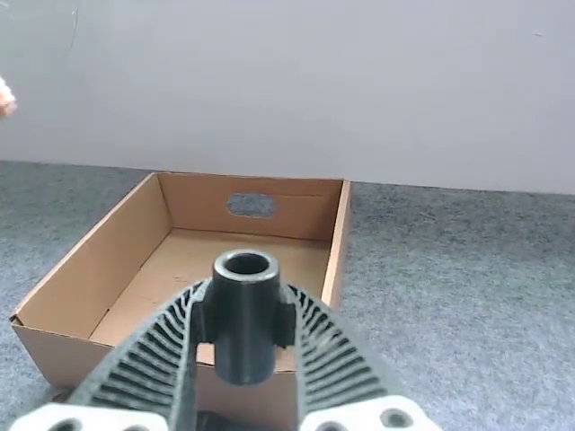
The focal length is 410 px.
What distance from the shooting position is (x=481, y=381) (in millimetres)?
254

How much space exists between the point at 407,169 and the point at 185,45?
27.1 cm

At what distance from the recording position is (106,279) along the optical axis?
12.86 inches

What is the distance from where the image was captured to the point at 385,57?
0.385 meters

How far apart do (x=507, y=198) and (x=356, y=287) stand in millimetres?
202

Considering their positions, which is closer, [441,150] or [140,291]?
[140,291]

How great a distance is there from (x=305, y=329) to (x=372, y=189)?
36.7 cm

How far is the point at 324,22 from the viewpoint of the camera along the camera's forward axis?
1.254 feet

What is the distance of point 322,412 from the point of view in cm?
7.6

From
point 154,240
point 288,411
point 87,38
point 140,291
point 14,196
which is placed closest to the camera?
point 288,411

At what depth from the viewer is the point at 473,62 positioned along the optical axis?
1.205 ft

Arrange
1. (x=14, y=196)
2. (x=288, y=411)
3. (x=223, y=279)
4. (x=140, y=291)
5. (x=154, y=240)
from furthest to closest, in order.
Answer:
(x=14, y=196), (x=154, y=240), (x=140, y=291), (x=288, y=411), (x=223, y=279)

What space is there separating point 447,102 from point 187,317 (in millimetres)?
366

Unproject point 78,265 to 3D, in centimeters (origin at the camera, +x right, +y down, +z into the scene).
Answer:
(-14.5, 4.1, 29.4)

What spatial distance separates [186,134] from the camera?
1.631 feet

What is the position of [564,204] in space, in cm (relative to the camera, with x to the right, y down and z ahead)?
(27.7, -0.4, 39.9)

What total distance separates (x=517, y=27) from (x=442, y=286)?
0.742ft

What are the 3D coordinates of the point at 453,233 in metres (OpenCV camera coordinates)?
(0.159, 0.022, 0.377)

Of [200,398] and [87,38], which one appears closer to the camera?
[200,398]

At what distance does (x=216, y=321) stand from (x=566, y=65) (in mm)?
384

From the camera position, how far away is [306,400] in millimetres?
81

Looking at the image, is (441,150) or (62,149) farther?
(62,149)

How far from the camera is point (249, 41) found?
411mm
